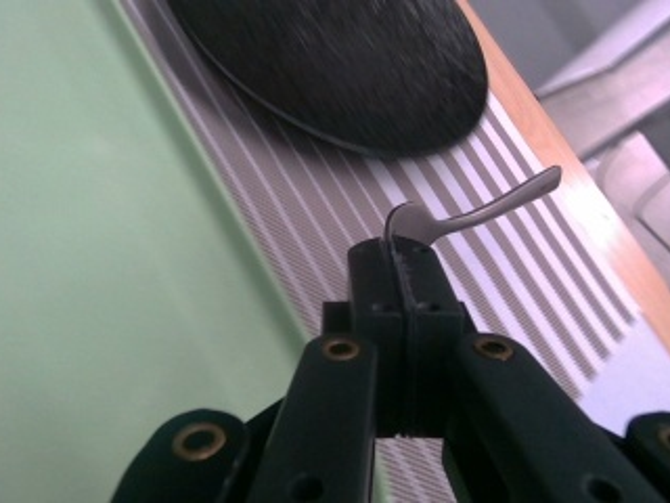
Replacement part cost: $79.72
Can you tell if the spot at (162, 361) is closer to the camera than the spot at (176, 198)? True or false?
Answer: true
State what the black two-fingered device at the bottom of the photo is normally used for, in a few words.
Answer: Gripping and picking up objects.
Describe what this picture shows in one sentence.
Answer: A black robotic gripper holds a metal utensil over a striped mat, with a dark rounded object and a pale green surface nearby.
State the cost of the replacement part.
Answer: The replacement part costs $79.72.
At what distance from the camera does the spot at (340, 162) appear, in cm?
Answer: 23.7
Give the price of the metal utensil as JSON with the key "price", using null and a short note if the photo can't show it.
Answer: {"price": null, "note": "The photo can't show what it cost."}
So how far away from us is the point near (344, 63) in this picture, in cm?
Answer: 25.8
